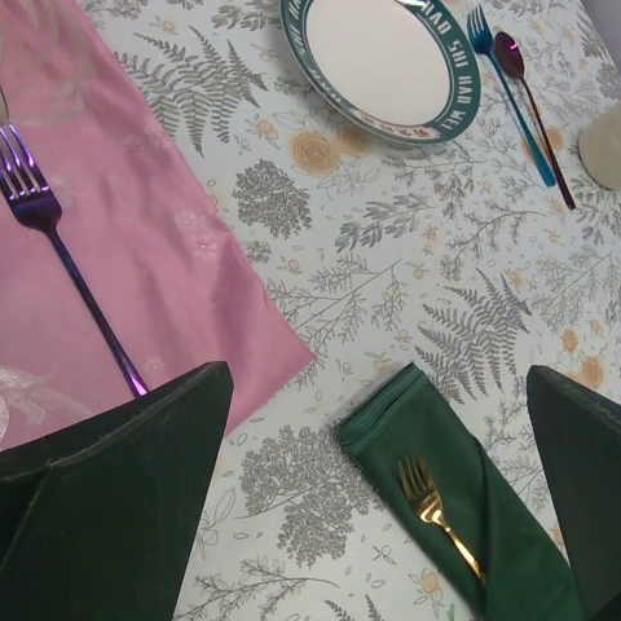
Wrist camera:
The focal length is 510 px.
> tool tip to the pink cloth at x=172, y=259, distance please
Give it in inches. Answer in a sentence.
The Euclidean distance from the gripper fingertips to the pink cloth at x=172, y=259 is 8.7 in.
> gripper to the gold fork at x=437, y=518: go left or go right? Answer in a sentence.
The side of the gripper that the gold fork at x=437, y=518 is on is the right.
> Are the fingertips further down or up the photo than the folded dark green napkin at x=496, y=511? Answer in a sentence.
In the photo, the fingertips appear further up.
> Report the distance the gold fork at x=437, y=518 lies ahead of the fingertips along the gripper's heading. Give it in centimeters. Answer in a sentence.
The approach-axis offset between the TCP and the gold fork at x=437, y=518 is 3.6 cm.
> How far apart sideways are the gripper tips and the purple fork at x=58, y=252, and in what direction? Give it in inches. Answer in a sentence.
The sideways correction needed to align the end effector with the purple fork at x=58, y=252 is 7.4 in left.
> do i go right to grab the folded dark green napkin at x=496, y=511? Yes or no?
yes
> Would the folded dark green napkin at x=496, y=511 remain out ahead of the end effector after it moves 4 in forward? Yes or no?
no
